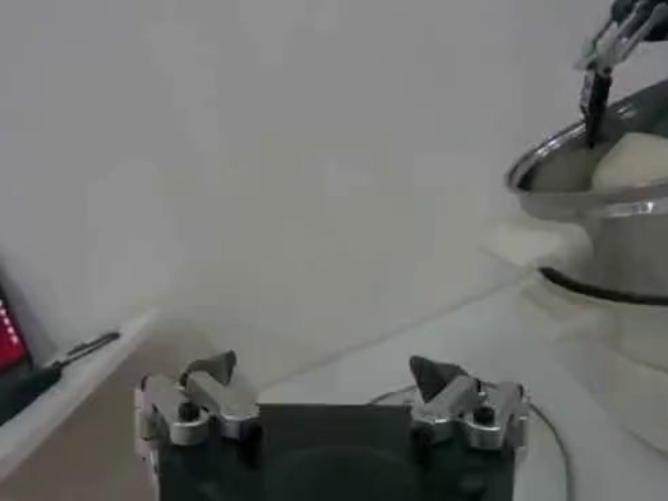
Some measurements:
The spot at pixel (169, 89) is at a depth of 0.637 metres.
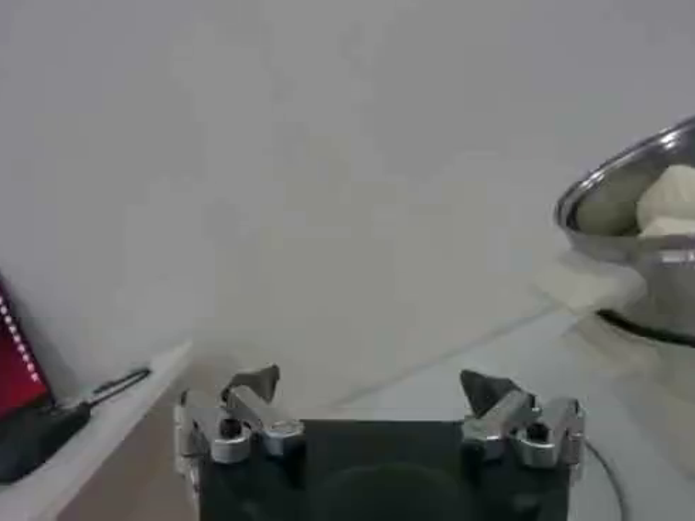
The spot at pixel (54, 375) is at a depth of 0.766 metres.
